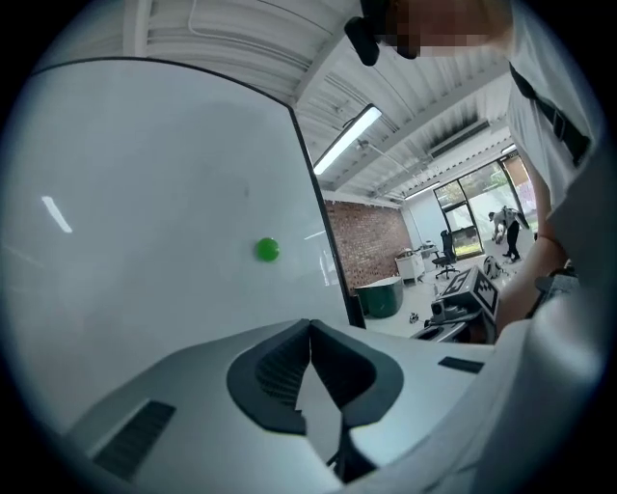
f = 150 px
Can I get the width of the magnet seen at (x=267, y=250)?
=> Close to 3.6 centimeters.
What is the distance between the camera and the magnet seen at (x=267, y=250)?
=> The magnet seen at (x=267, y=250) sits about 20.7 centimeters away.
